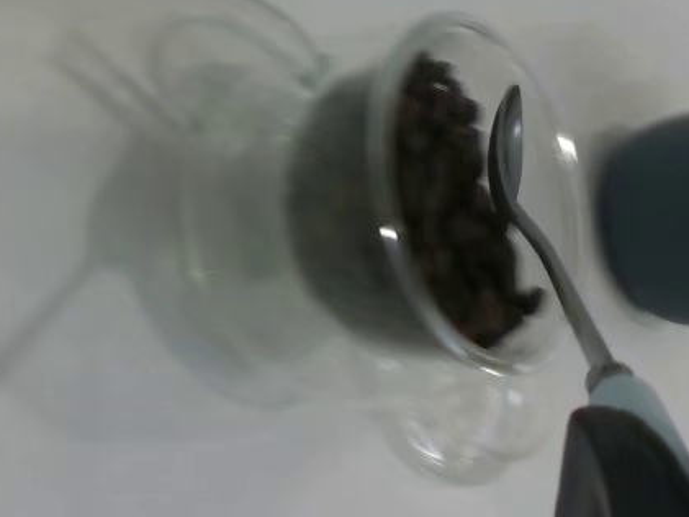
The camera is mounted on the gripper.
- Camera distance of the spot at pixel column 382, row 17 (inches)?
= 14
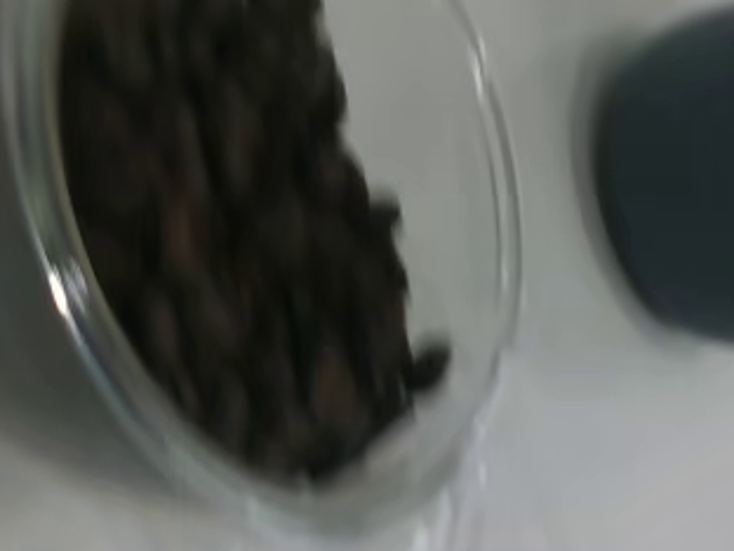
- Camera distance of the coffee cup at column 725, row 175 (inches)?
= 14
